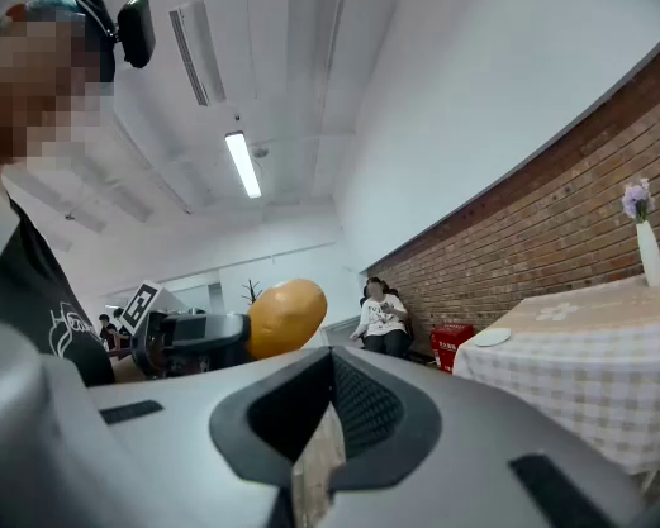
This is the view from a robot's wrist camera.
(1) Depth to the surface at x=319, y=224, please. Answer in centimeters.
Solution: Around 374.5 cm.
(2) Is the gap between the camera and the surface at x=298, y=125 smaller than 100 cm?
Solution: No.
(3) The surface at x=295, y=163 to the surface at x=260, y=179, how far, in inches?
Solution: Around 26.0 in.
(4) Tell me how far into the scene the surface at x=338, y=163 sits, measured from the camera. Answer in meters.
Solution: Around 2.930 m.
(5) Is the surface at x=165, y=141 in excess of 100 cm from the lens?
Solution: Yes.
